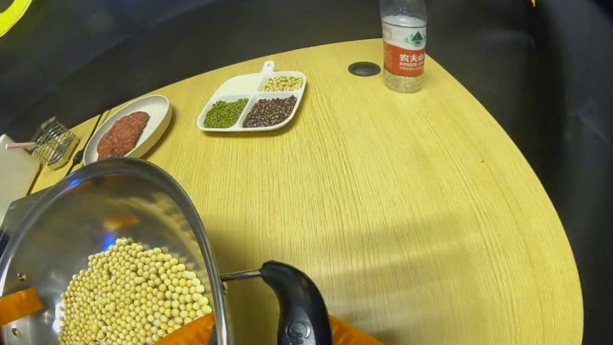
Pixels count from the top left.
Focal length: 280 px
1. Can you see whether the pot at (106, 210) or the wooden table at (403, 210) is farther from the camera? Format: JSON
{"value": "wooden table"}
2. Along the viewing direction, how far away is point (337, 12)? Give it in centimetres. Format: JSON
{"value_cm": 48.5}
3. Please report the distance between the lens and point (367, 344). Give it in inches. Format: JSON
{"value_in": 3.6}
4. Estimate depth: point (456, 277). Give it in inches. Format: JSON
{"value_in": 7.9}
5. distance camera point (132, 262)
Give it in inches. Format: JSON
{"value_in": 7.3}
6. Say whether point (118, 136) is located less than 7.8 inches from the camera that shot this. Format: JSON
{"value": false}
